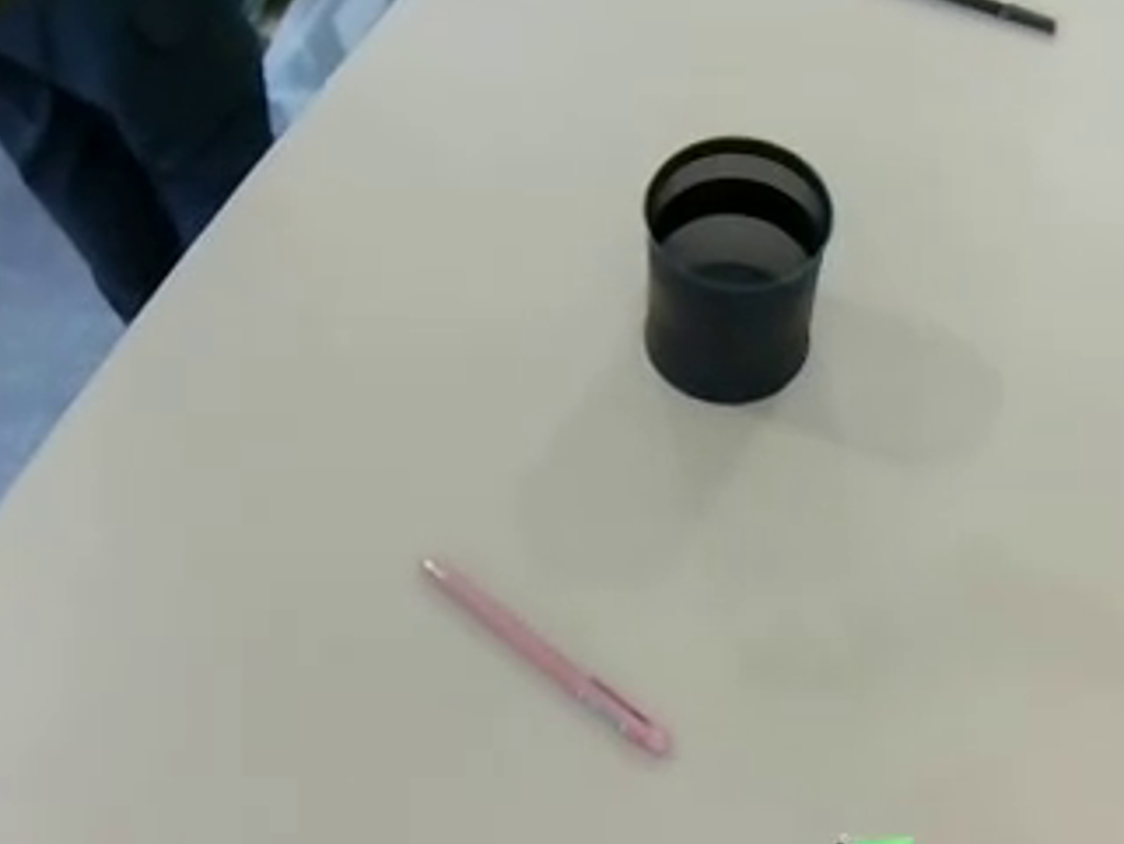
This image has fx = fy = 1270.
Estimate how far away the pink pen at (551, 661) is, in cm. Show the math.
Actual size ≈ 13.9 cm
Edge pixels: (426, 565), (667, 751)
Size in the image = √((667 − 426)² + (751 − 565)²) = 304 px
Depth = focal length × actual size ÷ size in the image = 1270 × 13.9 ÷ 304 = 58.1 cm
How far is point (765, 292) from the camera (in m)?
0.520
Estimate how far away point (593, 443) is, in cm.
60.4
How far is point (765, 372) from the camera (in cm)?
58.1
